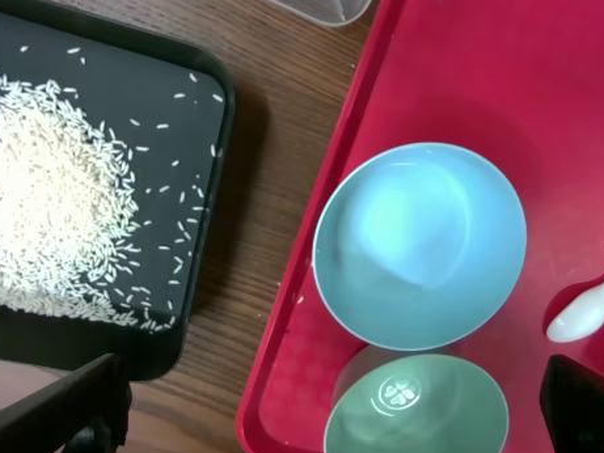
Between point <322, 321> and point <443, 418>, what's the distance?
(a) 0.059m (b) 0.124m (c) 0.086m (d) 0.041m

b

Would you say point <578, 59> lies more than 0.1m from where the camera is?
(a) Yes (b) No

a

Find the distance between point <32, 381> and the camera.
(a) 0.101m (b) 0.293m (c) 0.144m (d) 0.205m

b

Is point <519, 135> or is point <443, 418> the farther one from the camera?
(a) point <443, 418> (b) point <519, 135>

a

